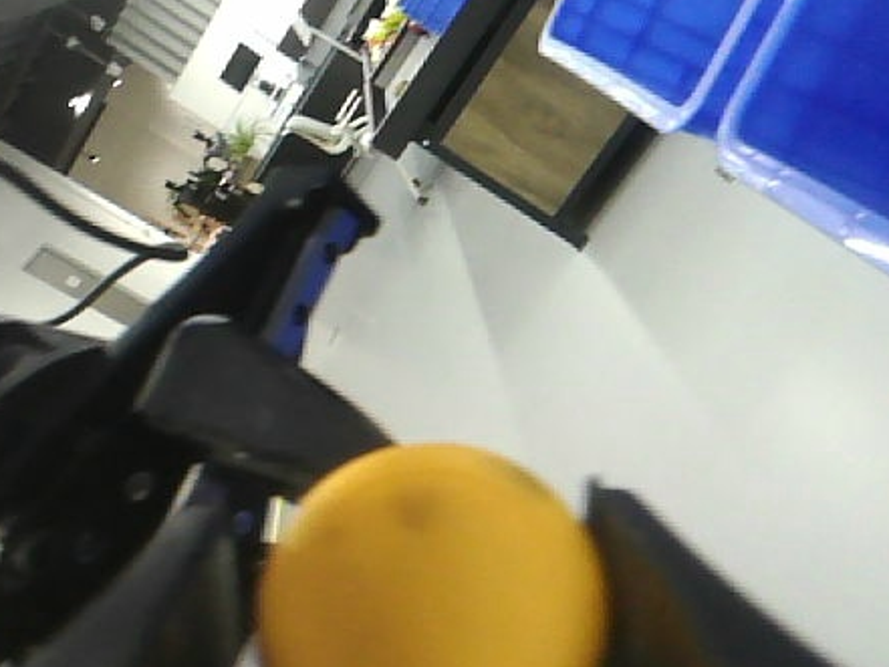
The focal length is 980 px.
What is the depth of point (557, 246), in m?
2.914
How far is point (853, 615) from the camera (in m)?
1.269
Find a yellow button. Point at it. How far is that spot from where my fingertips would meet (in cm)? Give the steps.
Where the fingertips would meet: at (404, 569), depth ≈ 11.7 cm
Yellow button: at (434, 603), depth ≈ 10.4 cm
Forward = object depth - fingertip depth = 10.4 - 11.7 = -1.3 cm
Right of the fingertips ≈ 0.3 cm
Down from the fingertips ≈ 0.0 cm
Distance = sqrt(forward^2 + right^2 + down^2) = sqrt((-1.3)^2 + 0.3^2 + 0.0^2) = 1.3 cm
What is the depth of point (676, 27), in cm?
90.5
